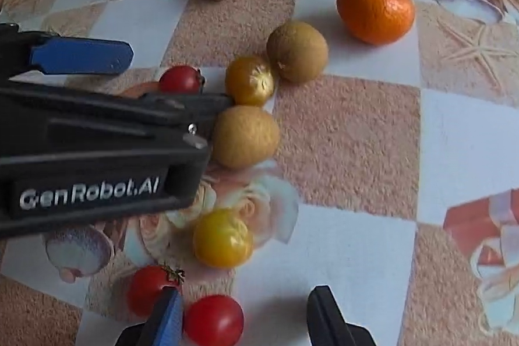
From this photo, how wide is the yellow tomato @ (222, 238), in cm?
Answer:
About 2.2 centimeters across.
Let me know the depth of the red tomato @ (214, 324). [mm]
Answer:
Approximately 117 millimeters.
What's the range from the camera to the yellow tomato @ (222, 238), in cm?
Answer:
Roughly 12.4 centimeters from the viewpoint.
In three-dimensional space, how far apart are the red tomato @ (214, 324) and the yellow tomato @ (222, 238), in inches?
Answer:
My estimate is 1.2 inches.
